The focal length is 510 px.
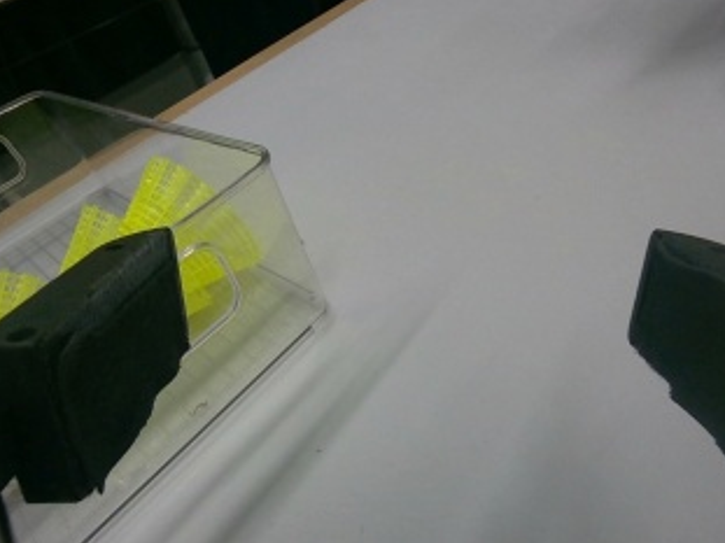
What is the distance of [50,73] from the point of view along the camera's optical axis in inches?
58.29

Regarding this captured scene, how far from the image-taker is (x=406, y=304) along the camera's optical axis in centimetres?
21.5

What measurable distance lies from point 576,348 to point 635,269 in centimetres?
4.7

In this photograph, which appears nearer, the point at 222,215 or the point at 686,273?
the point at 686,273

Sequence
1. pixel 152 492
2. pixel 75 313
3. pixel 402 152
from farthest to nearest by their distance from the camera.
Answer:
pixel 402 152 → pixel 152 492 → pixel 75 313

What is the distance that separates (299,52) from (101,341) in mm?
496

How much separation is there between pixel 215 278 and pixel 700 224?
0.633 ft

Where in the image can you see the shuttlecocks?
[169, 203]

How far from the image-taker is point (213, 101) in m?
0.47

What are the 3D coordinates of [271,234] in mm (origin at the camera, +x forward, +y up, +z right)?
(179, 13, -32)

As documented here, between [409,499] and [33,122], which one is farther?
[33,122]

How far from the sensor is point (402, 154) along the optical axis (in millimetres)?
308

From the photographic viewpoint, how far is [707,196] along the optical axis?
216 mm

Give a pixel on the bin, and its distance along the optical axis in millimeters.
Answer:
[280, 266], 189 millimeters

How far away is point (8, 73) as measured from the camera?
141.7 centimetres

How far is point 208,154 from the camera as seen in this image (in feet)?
0.67

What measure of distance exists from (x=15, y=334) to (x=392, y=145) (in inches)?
10.84

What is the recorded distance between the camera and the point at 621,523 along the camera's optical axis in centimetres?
13.3

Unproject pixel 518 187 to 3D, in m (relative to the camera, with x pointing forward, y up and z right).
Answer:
(0.255, 0.043, 0.079)
